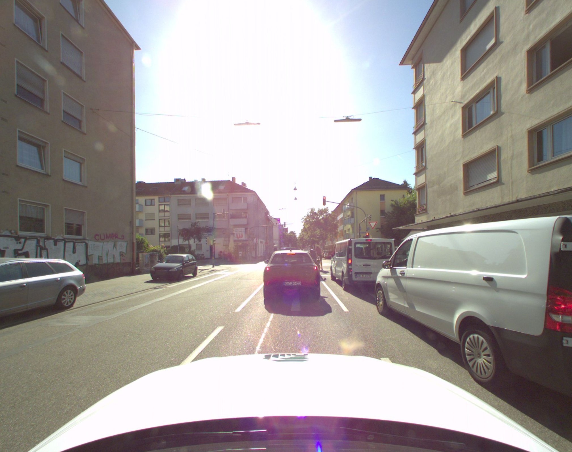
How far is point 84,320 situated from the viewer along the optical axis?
20.9 feet

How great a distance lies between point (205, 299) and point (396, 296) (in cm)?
581

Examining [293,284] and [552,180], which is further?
[552,180]

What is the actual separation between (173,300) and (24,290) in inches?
140

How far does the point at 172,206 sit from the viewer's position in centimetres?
5208

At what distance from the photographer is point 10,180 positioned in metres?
10.6

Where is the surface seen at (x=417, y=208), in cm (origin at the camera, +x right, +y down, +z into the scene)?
(886, -111, 1897)

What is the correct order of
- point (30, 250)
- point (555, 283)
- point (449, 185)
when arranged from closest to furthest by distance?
point (555, 283) → point (30, 250) → point (449, 185)

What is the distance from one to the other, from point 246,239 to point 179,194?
1526cm

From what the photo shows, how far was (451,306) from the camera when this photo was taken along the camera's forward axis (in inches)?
142

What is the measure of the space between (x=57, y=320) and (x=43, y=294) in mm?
1067

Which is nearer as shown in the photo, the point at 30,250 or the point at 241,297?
the point at 241,297

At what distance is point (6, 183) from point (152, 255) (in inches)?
407

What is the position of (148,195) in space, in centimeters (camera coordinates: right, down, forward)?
(-2580, -555, 5185)

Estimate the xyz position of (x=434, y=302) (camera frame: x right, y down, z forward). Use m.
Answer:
(2.20, 1.13, 4.04)

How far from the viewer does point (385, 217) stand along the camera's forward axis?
46496mm

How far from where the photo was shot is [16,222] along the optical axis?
1069cm

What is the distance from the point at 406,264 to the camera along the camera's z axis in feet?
17.1

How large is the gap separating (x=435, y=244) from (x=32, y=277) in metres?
9.06

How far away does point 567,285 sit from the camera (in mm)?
2295

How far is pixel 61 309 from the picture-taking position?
7.56 metres

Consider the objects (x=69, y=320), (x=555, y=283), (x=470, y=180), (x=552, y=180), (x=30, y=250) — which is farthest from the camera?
(x=470, y=180)

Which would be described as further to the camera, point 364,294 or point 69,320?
point 364,294
